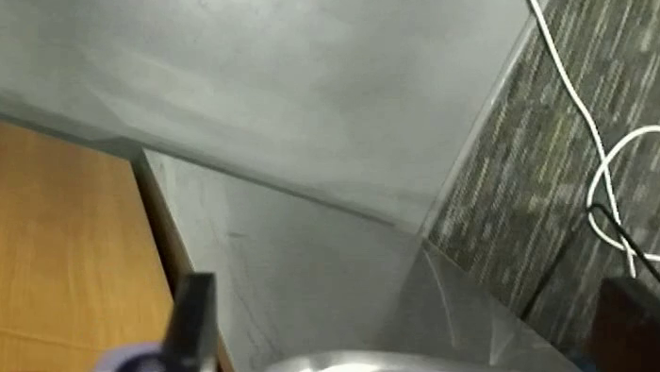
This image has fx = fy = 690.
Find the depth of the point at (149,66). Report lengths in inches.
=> about 40.1 inches
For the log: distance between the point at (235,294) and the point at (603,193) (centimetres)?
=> about 84.9 centimetres
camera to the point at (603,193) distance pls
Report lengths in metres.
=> about 1.295 metres
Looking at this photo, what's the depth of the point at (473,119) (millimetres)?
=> about 1207 millimetres
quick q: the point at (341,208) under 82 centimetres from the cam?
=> no
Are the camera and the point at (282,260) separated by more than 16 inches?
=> yes
